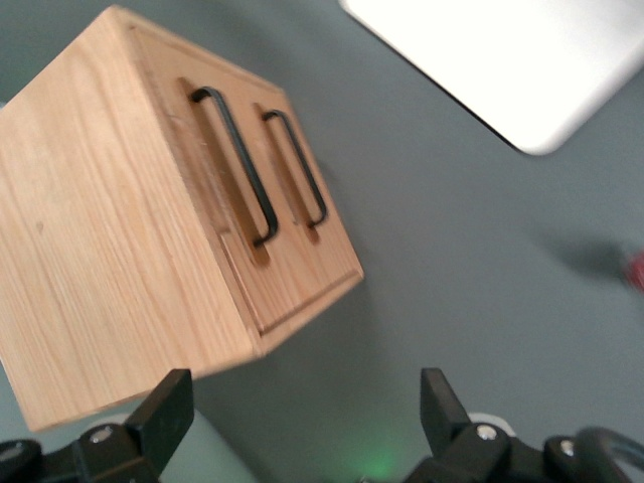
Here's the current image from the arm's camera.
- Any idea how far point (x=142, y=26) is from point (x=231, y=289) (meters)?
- 0.261 m
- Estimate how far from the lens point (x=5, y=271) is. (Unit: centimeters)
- 44.5 cm
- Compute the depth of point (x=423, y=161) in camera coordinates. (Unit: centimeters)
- 58.4 cm
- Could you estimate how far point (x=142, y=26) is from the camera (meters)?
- 0.361 m
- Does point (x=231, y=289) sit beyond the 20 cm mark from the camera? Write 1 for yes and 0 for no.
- 1
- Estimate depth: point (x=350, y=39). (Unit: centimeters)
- 59.2 cm
